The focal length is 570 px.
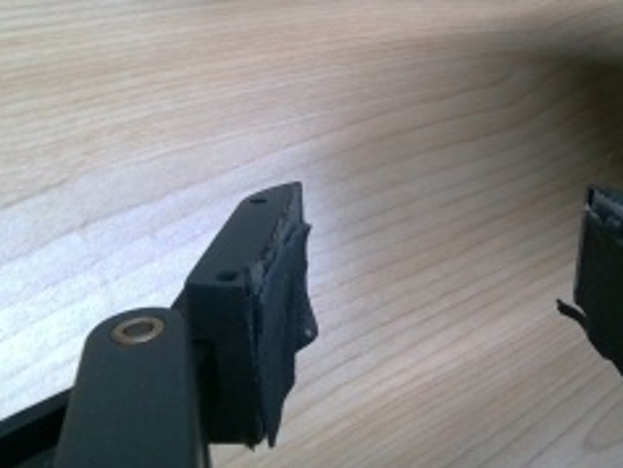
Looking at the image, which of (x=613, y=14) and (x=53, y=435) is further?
(x=613, y=14)

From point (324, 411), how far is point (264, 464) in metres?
0.020

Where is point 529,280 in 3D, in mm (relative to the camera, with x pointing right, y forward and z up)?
(74, 187, -16)

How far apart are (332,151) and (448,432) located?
0.093 meters

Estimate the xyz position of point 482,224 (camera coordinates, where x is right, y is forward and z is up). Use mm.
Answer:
(59, 190, 3)

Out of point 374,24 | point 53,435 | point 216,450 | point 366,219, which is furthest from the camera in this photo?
point 374,24

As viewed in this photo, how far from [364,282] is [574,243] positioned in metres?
0.083

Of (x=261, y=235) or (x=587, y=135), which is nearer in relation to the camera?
(x=261, y=235)

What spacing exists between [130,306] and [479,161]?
0.404 feet

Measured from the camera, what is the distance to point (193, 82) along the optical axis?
0.181m

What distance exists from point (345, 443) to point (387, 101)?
11.2 cm

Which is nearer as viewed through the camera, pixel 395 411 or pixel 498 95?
pixel 395 411

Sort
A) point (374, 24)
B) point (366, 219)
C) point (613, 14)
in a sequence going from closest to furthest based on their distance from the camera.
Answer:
1. point (366, 219)
2. point (374, 24)
3. point (613, 14)

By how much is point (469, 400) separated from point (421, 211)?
2.41 inches

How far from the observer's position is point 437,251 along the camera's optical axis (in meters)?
0.182

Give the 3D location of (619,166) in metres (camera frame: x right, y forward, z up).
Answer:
(0.124, 0.215, 0.027)

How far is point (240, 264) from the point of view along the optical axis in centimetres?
7.8

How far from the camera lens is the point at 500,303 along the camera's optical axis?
0.181 m

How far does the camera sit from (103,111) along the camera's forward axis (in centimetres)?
17.1

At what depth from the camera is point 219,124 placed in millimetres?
179

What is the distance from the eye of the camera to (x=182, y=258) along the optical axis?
0.533 ft

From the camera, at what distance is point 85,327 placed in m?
0.151

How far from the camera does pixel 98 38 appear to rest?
17.9 centimetres
